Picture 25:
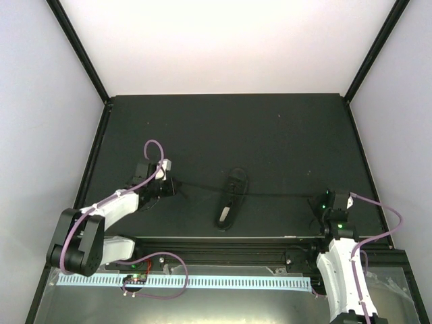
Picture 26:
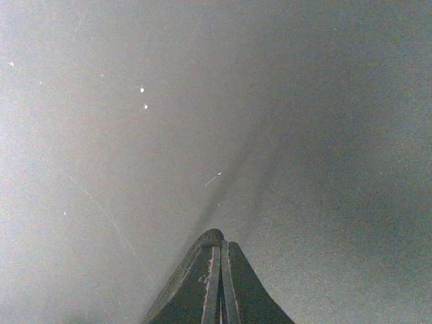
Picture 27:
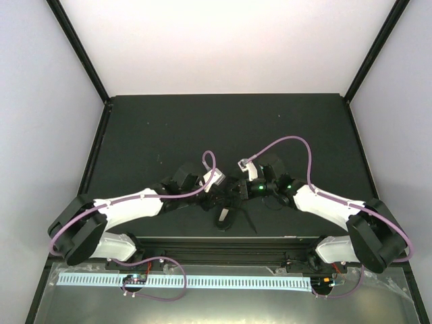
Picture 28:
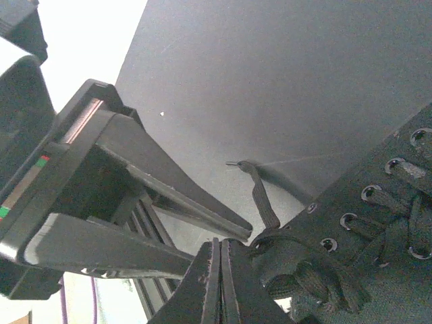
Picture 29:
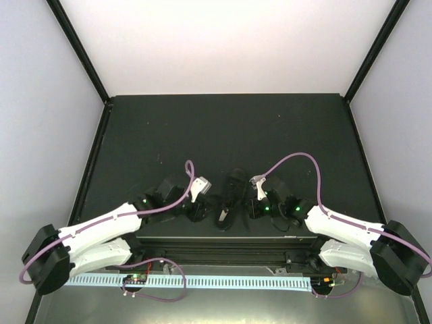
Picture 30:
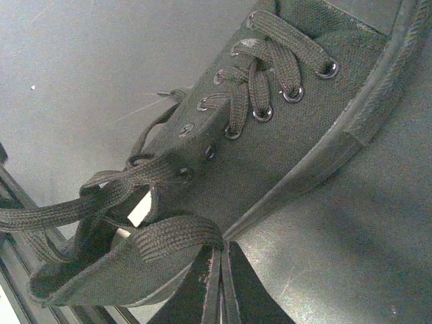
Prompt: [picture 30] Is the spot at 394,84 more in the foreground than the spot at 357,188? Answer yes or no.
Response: Yes

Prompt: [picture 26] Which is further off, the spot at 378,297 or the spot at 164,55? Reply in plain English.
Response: I think the spot at 164,55.

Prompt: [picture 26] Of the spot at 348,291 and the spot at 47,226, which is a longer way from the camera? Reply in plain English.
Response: It would be the spot at 47,226.

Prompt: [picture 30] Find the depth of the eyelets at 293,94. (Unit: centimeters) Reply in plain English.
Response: Approximately 11.7 centimeters.

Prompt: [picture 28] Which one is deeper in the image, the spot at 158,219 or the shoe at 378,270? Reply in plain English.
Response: The spot at 158,219 is the farther one.

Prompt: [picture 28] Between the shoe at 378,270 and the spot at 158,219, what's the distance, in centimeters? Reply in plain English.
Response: It's about 26.6 centimeters.

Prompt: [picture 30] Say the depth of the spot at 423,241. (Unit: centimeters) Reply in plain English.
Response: About 11.6 centimeters.

